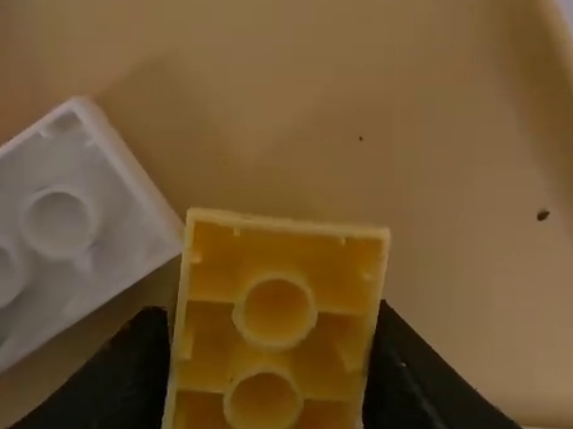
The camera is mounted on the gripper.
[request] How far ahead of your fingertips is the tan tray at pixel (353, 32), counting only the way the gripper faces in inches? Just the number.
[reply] 1.0
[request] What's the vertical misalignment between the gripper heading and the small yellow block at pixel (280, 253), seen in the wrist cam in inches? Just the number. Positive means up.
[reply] 0.9
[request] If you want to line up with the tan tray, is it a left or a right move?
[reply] right
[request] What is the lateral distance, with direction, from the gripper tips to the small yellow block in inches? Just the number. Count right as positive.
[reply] 0.1
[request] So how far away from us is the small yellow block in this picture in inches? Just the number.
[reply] 3.2
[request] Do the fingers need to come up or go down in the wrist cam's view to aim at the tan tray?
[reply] up
